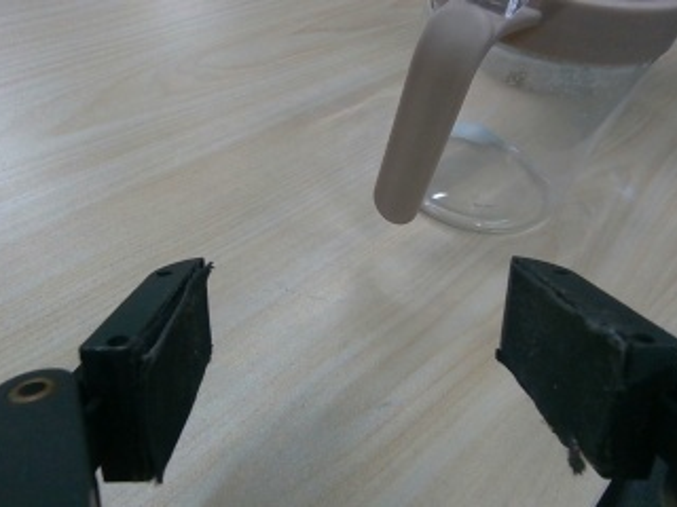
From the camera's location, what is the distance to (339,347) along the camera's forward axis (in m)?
0.16

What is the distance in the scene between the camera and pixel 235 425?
134 millimetres

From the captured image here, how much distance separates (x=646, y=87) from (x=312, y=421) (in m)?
0.31

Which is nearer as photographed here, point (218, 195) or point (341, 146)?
point (218, 195)

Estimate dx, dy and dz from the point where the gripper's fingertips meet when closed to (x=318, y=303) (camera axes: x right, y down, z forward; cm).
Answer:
(-1.3, 1.0, 5.3)

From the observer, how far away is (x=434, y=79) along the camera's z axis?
12.6 cm

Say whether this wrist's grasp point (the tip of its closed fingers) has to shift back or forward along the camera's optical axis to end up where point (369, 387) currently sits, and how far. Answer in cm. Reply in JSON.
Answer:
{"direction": "forward", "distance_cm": 3.4}

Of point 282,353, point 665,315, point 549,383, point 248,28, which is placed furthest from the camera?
point 248,28

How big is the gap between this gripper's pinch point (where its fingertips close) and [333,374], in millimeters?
48

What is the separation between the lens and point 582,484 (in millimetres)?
137

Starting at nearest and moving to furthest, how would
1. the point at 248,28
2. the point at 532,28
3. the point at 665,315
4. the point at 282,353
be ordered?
the point at 532,28
the point at 282,353
the point at 665,315
the point at 248,28

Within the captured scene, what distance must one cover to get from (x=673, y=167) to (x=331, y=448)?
23.9cm

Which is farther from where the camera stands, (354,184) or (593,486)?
(354,184)

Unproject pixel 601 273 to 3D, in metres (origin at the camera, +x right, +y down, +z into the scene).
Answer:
(0.108, 0.008, 0.193)

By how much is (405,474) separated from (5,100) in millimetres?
244

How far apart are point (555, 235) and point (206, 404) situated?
0.524 feet

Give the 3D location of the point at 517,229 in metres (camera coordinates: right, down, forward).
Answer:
(0.076, -0.010, 0.199)

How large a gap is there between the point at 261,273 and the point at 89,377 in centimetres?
10.8

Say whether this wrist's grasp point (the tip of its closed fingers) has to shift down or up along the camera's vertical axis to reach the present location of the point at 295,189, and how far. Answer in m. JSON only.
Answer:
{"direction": "up", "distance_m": 0.036}

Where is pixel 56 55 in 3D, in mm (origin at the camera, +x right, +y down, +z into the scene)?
(-156, -109, 246)

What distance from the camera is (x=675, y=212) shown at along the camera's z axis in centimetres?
22.6

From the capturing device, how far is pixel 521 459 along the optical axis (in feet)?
0.46

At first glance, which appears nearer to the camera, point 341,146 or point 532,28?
point 532,28

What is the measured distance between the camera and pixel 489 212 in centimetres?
19.3

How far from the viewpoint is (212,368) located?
0.475 ft

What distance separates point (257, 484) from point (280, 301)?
0.06 metres

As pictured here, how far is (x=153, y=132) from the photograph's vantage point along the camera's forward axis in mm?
216
